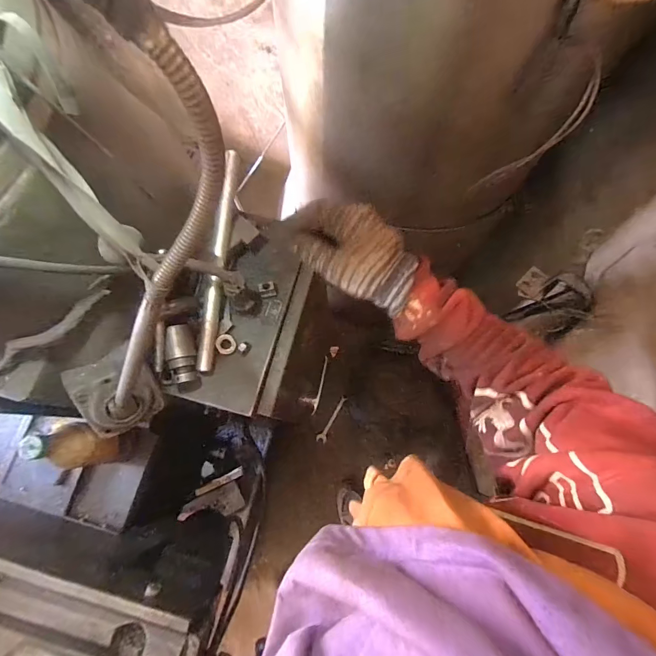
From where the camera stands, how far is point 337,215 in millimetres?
376

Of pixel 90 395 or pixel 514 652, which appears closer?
pixel 514 652

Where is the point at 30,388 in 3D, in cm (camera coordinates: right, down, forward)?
(-32.7, 6.6, 40.5)

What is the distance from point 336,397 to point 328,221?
1.08 m

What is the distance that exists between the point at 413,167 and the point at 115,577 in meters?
0.91

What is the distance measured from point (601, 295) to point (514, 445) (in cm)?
44.0

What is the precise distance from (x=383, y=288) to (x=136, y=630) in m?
0.52

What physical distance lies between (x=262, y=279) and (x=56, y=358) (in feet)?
0.98

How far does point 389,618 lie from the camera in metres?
0.20

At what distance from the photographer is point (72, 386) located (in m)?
0.43

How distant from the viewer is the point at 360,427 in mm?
1374

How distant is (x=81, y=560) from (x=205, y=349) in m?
0.41

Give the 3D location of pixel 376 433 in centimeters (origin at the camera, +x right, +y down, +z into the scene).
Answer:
(17.6, 38.3, 134.1)

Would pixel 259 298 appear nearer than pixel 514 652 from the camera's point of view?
No

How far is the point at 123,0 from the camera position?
137 mm

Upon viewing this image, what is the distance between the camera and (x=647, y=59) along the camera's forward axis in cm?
61.2

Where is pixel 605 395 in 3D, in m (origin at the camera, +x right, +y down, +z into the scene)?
(0.252, 0.061, 0.334)

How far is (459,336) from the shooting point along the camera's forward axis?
383 mm

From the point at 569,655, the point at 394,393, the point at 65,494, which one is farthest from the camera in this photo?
the point at 394,393

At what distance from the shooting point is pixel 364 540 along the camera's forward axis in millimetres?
310

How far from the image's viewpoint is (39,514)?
22.88 inches

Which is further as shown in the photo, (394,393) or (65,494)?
(394,393)

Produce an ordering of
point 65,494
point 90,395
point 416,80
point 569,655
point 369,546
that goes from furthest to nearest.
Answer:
point 65,494 > point 416,80 > point 90,395 > point 369,546 > point 569,655
